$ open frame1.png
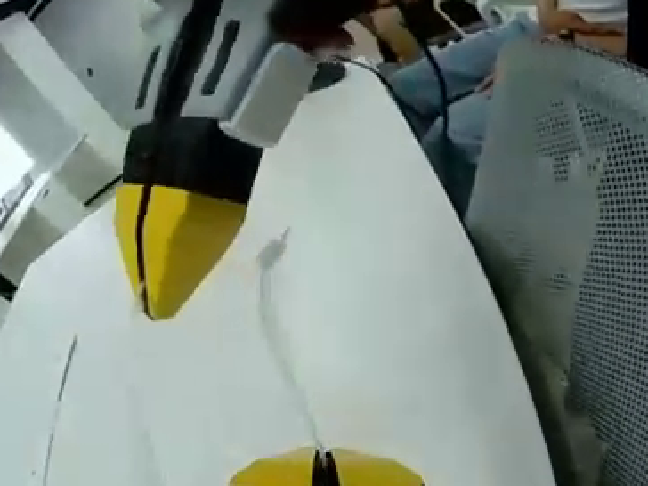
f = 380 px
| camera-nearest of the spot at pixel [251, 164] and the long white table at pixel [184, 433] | The spot at pixel [251, 164]. |
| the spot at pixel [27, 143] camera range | 315.1 cm. |
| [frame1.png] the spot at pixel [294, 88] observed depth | 11.3 cm. |
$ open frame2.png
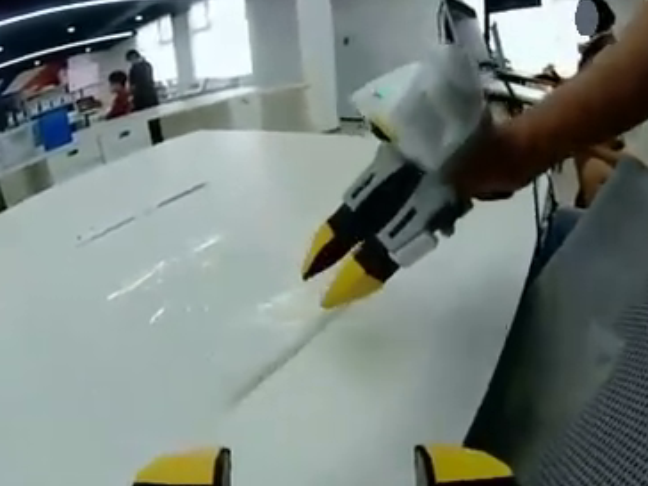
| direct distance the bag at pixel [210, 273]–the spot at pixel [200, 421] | 20.7 cm. |
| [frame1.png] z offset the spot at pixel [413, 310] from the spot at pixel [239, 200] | 16.1 cm. |
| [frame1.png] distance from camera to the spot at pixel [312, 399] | 27.4 cm. |
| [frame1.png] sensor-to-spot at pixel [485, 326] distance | 24.8 cm. |
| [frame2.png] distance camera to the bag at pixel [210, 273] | 41.8 cm. |
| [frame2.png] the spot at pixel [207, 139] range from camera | 119.3 cm. |
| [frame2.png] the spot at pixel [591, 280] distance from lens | 23.8 cm. |
